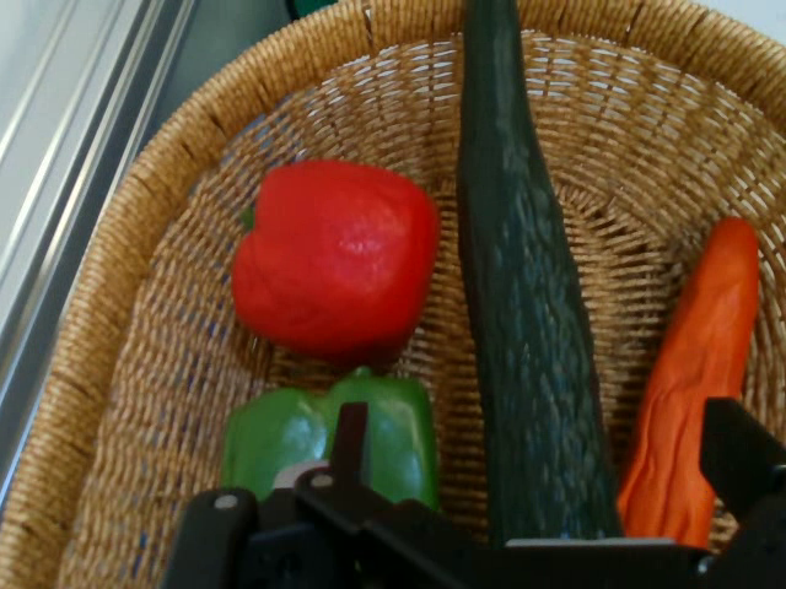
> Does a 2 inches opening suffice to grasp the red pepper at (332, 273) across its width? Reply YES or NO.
NO
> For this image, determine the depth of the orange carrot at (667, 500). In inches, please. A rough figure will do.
9
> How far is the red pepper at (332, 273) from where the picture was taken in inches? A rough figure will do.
9
